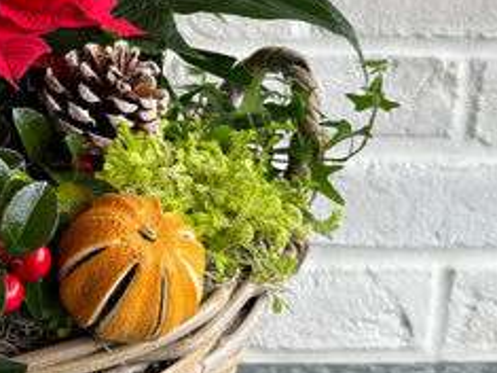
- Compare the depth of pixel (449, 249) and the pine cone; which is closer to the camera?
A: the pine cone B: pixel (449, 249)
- A
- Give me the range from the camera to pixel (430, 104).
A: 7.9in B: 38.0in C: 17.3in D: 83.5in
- B
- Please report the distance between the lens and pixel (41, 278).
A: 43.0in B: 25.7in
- B
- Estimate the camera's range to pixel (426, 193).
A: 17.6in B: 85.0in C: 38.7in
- C
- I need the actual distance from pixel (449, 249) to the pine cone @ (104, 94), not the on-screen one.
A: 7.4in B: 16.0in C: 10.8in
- B
